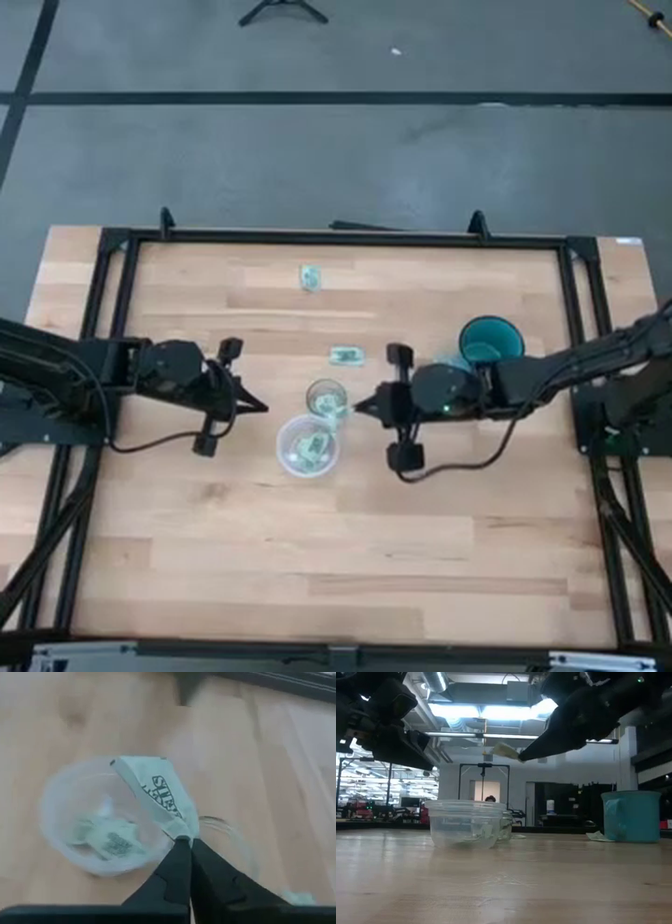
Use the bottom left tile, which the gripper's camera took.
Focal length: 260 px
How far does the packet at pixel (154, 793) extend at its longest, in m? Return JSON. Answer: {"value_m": 0.045}
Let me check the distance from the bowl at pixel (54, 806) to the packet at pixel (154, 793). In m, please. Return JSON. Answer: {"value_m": 0.119}
